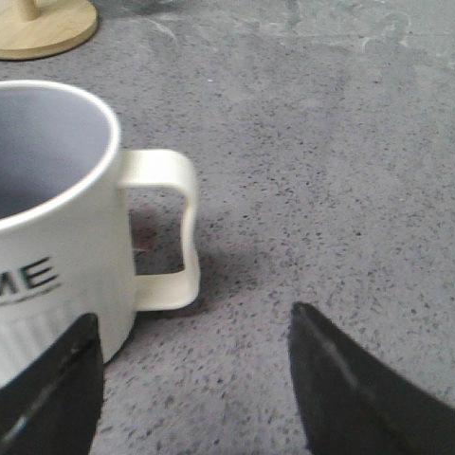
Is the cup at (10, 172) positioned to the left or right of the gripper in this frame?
left
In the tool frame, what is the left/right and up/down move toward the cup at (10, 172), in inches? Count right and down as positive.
-2.8, -0.9
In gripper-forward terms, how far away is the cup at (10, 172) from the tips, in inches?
3.1
